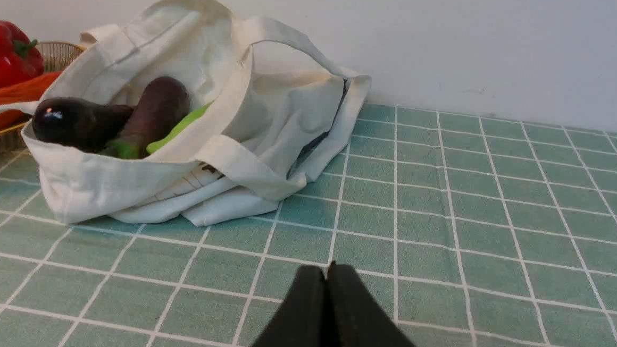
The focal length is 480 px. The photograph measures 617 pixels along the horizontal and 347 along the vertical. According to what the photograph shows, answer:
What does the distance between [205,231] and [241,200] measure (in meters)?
0.036

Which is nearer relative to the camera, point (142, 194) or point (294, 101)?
point (142, 194)

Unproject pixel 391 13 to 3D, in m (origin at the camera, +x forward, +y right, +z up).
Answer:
(0.524, 0.090, 0.173)

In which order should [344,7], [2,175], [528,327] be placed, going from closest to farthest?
[528,327]
[2,175]
[344,7]

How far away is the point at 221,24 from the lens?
44.4 cm

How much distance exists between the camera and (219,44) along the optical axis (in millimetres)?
456

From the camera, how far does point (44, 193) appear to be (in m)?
0.341

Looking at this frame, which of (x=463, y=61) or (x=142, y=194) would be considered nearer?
(x=142, y=194)

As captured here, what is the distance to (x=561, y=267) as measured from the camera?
0.366m

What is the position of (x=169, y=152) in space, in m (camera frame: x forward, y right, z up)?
(0.352, -0.102, 0.016)

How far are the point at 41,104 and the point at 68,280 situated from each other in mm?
143

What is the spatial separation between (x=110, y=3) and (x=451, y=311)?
0.493m

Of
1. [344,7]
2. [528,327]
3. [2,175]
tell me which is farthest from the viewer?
[344,7]

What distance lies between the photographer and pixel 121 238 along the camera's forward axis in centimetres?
34.8

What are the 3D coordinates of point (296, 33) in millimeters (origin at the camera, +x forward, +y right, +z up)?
(420, -10, 122)

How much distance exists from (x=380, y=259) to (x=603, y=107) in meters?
0.376

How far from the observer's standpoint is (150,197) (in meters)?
0.355

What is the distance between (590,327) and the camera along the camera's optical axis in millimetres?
320

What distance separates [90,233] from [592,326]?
35.1 centimetres

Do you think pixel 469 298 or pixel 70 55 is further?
pixel 70 55

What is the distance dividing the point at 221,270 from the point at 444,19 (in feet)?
1.194

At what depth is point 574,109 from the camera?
564 millimetres

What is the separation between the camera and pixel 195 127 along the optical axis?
0.366m
